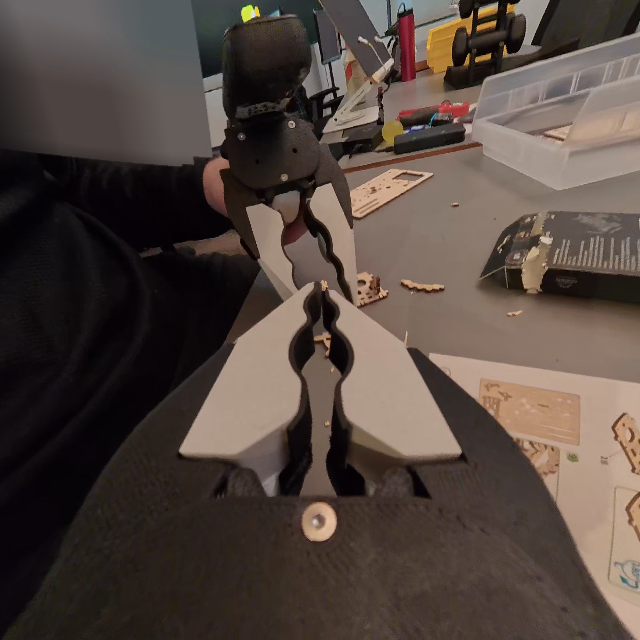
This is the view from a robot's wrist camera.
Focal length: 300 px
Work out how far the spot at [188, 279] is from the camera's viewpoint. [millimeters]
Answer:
380 mm.
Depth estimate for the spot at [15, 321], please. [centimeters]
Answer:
17.7 cm.
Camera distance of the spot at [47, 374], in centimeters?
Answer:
17.9 cm.
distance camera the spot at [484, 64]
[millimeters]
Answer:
868 mm.
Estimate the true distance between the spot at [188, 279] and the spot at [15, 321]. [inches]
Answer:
8.3 in.
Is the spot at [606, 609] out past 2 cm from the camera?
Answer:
Yes.
